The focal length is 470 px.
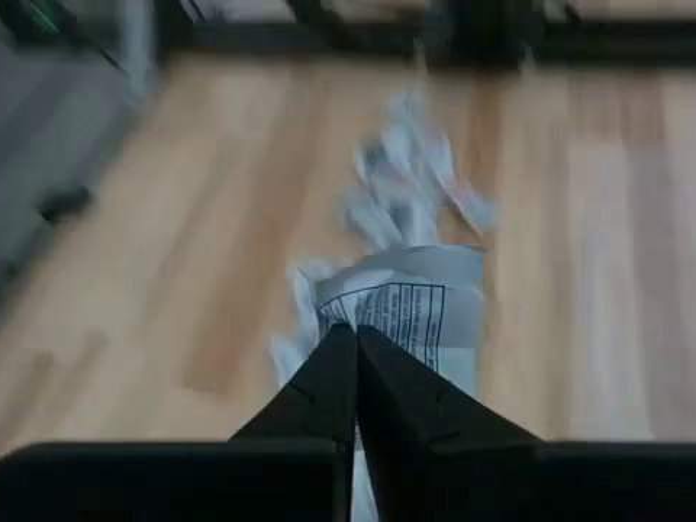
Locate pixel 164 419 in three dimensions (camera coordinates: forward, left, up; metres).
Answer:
(0.325, 0.132, -0.114)

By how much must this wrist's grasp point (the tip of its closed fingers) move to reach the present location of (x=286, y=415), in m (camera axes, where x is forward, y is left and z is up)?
(-0.046, 0.010, -0.002)

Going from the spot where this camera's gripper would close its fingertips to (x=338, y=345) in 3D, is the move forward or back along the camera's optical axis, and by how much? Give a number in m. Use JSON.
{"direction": "back", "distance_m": 0.018}

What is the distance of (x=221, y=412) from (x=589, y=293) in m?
0.279

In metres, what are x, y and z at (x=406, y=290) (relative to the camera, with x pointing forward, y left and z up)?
(0.115, -0.014, -0.007)

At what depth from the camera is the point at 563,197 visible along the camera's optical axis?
410 millimetres

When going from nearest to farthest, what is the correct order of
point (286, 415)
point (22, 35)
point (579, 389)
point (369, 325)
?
point (286, 415) < point (369, 325) < point (579, 389) < point (22, 35)

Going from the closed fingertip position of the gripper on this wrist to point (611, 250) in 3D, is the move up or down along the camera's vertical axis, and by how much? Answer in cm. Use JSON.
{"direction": "up", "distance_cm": 2.7}

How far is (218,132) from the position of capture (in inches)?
19.89

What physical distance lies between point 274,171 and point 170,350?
0.200m

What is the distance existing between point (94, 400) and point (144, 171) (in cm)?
24.7

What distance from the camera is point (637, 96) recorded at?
0.472 metres

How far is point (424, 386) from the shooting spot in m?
0.075

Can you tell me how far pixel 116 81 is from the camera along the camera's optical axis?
55.7cm

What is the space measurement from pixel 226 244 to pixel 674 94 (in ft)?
1.452

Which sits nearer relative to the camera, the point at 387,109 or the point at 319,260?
the point at 319,260

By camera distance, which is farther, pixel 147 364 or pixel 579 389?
pixel 147 364

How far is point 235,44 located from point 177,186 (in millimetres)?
232

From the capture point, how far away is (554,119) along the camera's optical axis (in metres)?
0.465

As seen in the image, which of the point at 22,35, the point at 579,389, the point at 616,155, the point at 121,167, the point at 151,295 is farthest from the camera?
the point at 22,35

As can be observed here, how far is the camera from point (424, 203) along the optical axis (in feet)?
1.362

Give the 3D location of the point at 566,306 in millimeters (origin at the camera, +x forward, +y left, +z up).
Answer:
(351, -156, -33)

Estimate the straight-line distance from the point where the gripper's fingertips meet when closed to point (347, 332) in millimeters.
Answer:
9

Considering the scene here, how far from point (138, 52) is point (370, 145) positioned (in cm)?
30.3

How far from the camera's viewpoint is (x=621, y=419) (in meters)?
0.304

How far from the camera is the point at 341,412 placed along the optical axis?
6.5cm

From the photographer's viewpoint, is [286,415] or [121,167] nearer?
[286,415]
